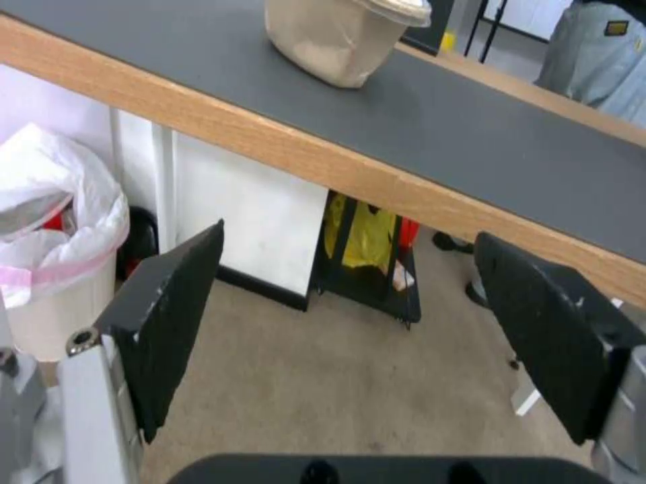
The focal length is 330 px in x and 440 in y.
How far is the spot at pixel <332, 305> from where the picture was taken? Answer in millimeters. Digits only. 1274
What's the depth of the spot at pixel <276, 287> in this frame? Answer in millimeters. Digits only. 1211
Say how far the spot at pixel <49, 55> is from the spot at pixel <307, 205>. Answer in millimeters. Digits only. 873
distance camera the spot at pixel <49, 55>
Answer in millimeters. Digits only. 216
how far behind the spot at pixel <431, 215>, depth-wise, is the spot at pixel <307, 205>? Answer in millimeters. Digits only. 850
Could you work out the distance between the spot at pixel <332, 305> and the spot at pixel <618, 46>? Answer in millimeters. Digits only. 1107
